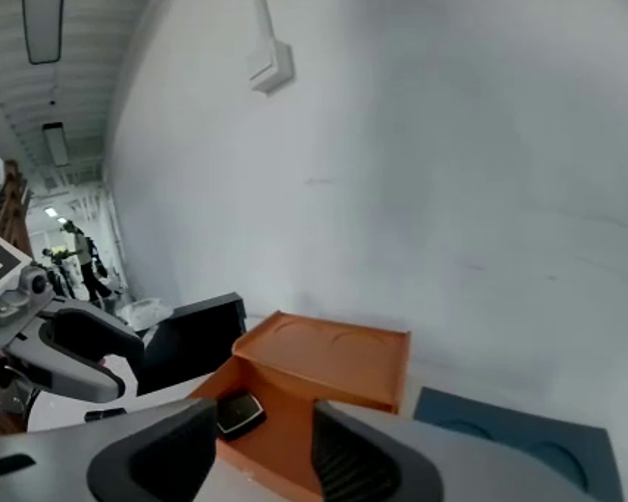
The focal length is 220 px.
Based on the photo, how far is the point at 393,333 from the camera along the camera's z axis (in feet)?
1.068

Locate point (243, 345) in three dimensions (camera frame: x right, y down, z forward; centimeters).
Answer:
(-10.6, 14.5, 31.2)

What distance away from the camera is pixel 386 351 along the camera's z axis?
0.951 feet

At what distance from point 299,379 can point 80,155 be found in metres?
4.034

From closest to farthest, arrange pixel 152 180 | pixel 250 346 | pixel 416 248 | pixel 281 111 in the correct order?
pixel 250 346
pixel 416 248
pixel 281 111
pixel 152 180

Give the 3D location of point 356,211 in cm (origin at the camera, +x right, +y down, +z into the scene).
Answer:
(7.3, -6.8, 39.7)

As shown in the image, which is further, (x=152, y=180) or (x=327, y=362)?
(x=152, y=180)

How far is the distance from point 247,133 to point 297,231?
0.276m

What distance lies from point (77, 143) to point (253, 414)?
3.913 meters

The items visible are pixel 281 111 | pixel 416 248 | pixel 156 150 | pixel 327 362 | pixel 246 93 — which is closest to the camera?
pixel 327 362

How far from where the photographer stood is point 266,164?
49.9 cm

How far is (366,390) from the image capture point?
22.2 centimetres

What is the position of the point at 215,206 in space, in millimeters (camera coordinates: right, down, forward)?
(-304, -149, 670)

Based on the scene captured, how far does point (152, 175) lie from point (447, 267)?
1346mm

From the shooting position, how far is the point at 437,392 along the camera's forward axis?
0.212m

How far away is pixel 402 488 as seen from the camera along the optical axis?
0.035m

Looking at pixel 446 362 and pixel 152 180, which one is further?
pixel 152 180

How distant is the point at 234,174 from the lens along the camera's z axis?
1.883 feet

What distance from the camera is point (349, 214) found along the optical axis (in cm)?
40.6

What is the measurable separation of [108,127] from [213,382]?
10.182ft

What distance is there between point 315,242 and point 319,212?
2.33 inches

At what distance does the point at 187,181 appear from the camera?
756 millimetres

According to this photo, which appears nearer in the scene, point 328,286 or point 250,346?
point 250,346
